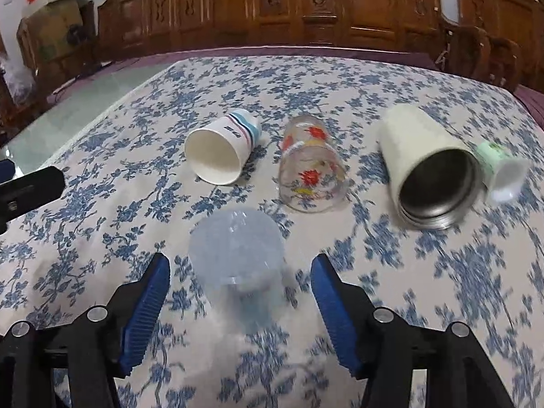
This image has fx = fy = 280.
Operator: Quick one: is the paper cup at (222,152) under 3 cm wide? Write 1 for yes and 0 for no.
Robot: 0
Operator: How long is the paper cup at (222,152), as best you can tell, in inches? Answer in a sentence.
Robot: End to end, the paper cup at (222,152) spans about 3.9 in.
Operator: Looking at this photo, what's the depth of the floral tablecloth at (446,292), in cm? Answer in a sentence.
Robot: The distance from the camera to the floral tablecloth at (446,292) is 17.5 cm.
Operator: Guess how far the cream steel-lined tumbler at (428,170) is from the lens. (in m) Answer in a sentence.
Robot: The cream steel-lined tumbler at (428,170) has a depth from the camera of 0.226 m.
